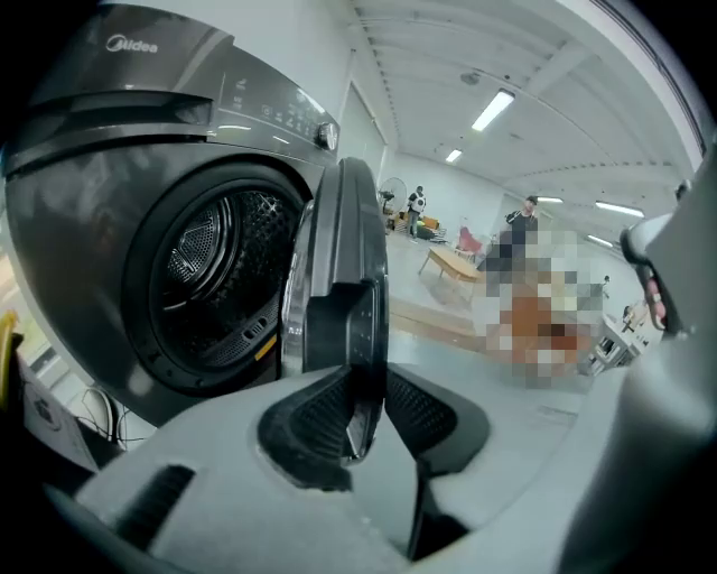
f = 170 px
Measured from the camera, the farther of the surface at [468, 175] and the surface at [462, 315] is the surface at [468, 175].
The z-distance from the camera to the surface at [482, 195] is 4.6 meters.
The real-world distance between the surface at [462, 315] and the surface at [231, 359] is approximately 2.1 meters.
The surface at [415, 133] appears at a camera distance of 3.4 meters.
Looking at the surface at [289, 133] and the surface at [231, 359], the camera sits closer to the surface at [289, 133].
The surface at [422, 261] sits 3.3 meters from the camera.
